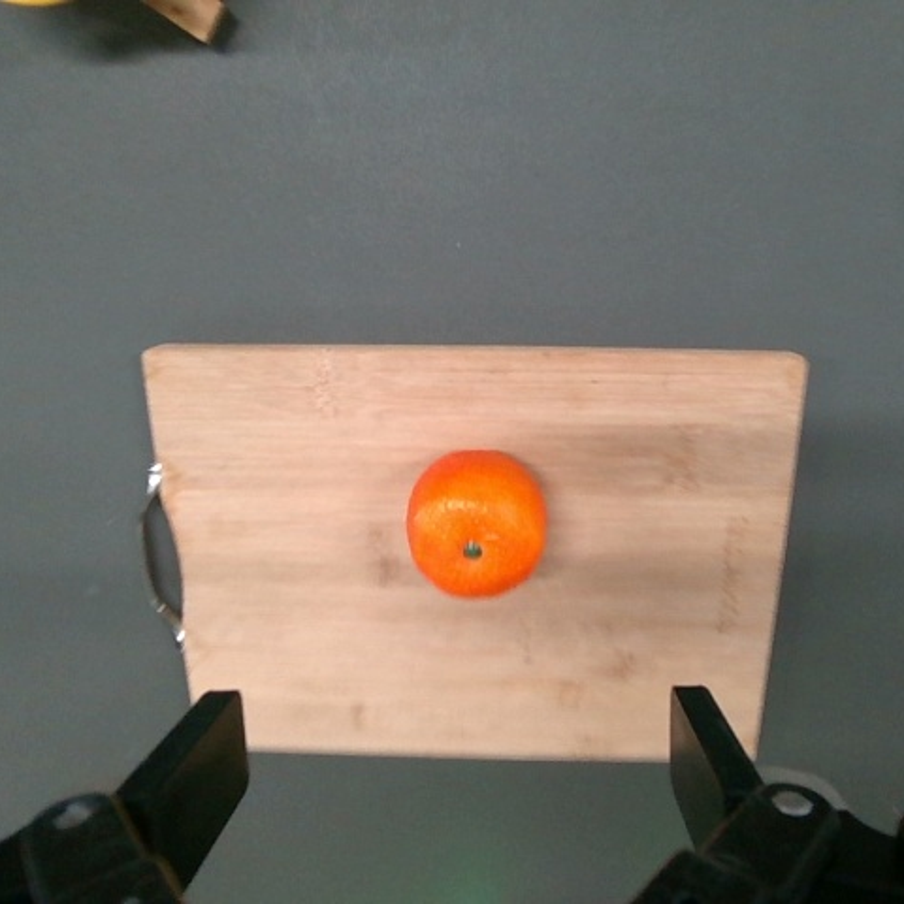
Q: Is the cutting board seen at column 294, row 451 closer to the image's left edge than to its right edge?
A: yes
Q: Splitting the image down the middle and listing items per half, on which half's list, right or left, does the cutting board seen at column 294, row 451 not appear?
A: right
